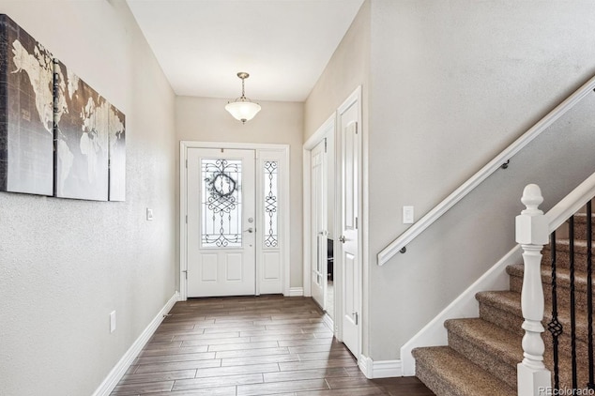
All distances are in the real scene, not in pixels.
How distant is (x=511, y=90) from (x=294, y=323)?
288 cm

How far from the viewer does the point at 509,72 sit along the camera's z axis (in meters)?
2.65

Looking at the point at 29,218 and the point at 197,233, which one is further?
the point at 197,233

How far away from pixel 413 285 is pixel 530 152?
1317mm

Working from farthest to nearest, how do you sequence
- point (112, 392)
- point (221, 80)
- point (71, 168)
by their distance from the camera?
point (221, 80)
point (112, 392)
point (71, 168)

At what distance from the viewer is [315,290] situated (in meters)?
4.61

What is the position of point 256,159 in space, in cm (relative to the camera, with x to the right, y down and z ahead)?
(-57, -55, 501)

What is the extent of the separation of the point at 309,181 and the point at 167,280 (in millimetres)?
2189

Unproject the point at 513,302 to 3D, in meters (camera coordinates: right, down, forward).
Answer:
(1.36, 0.66, 2.24)

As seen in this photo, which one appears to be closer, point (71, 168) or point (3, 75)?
point (3, 75)

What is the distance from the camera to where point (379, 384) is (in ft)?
7.91

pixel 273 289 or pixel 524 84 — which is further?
pixel 273 289

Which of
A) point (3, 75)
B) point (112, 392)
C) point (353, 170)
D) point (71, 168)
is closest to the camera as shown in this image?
point (3, 75)

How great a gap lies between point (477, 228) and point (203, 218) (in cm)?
345

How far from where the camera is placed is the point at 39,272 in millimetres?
1553

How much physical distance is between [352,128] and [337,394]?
1.96 meters

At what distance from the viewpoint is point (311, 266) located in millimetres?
4849

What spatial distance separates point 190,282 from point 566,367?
416cm

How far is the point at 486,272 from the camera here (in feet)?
8.49

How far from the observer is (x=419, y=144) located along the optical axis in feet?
8.42

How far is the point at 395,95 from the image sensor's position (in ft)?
8.34

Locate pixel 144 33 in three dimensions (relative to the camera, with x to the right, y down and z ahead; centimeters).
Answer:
(-137, -147, 319)

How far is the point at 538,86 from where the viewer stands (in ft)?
8.77
